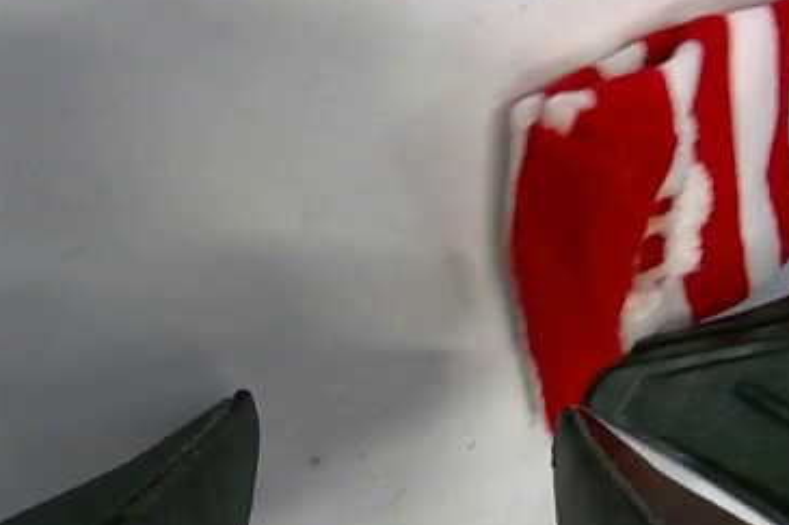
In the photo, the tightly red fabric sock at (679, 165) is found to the right of the gripper.
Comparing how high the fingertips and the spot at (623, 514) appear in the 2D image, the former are higher.
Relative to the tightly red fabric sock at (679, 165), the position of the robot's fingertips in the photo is lower.
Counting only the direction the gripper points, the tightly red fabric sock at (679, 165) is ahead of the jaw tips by 7.1 centimetres.
